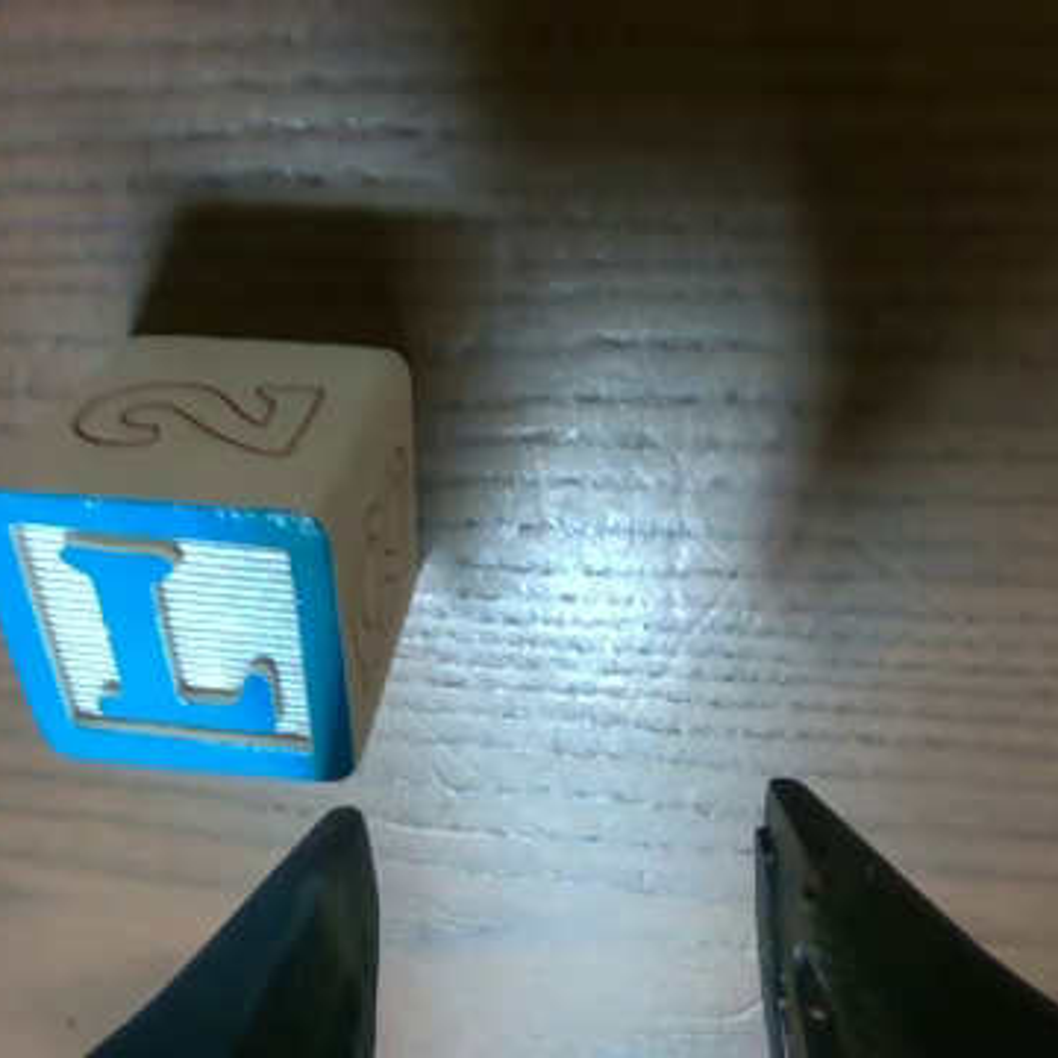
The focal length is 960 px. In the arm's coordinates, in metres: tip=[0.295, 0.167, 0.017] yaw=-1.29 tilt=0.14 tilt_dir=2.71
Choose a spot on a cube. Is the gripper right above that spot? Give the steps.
Cube: pixel (186, 524)
Spot straight below the gripper: (562, 686)
Gap right in the picture ≈ -0.025 m
Gap up in the picture ≈ 0.042 m
Picture right, in the arm's axes = (cos(yaw), sin(yaw)) = (cos(-1.29), sin(-1.29)) = (0.277, -0.961)
Picture up, in the arm's axes = (-sin(yaw), cos(yaw)) = (0.961, 0.277)
Move = gap right * picture right + gap up * picture up = -0.025 * (0.277, -0.961) + 0.042 * (0.961, 0.277) = (0.033, 0.036) m
New position = tip + move = (0.295, 0.167) + (0.033, 0.036) = (0.328, 0.203) m
Distance to move = sqrt(0.033^2 + 0.036^2) = 0.049 m
Lined up (within 0.02 m)? 0.049 >= 0.02, so no
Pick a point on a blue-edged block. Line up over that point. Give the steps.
Blue-edged block: pixel (133, 718)
Spot straight below the gripper: (562, 686)
Gap right in the picture ≈ -0.036 m
Gap up in the picture ≈ 0.021 m (measured in the arm's xy plane; from this camera angle, the point appears below the landing spot)
Picture right, in the arm's axes = (cos(yaw), sin(yaw)) = (cos(-1.29), sin(-1.29)) = (0.277, -0.961)
Picture up, in the arm's axes = (-sin(yaw), cos(yaw)) = (0.961, 0.277)
Move = gap right * picture right + gap up * picture up = -0.036 * (0.277, -0.961) + 0.021 * (0.961, 0.277) = (0.010, 0.040) m
New position = tip + move = (0.295, 0.167) + (0.010, 0.040) = (0.305, 0.207) m
Distance to move = sqrt(0.010^2 + 0.040^2) = 0.041 m
Lined up before the move (within 0.02 m)? 0.041 >= 0.02, so no
